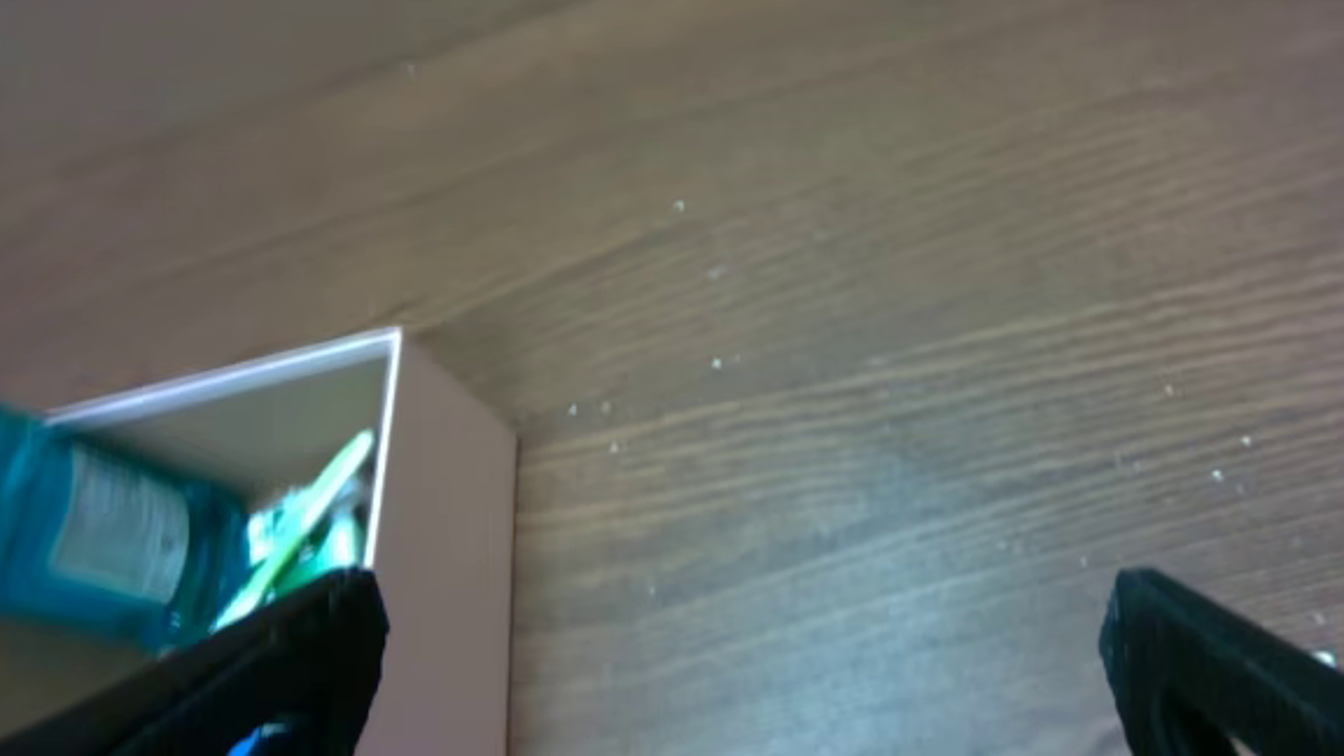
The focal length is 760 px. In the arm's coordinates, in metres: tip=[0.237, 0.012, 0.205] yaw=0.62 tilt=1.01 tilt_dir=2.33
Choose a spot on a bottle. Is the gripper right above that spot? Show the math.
Bottle: pixel (120, 535)
Spot straight below the gripper: (863, 742)
Error right in the picture: about -0.294 m
Error up in the picture: about 0.072 m
Picture right, in the arm's axes = (cos(yaw), sin(yaw)) = (cos(0.62), sin(0.62)) = (0.814, 0.581)
Picture up, in the arm's axes = (-sin(yaw), cos(yaw)) = (-0.581, 0.814)
Move = error right * picture right + error up * picture up = -0.294 * (0.814, 0.581) + 0.072 * (-0.581, 0.814) = (-0.281, -0.112) m
Target = tip + move = (0.237, 0.012) + (-0.281, -0.112) = (-0.044, -0.100) m
Distance to move = sqrt((-0.281)^2 + (-0.112)^2) = 0.302 m
Lined up (within 0.02 m)? 0.302 >= 0.02, so no
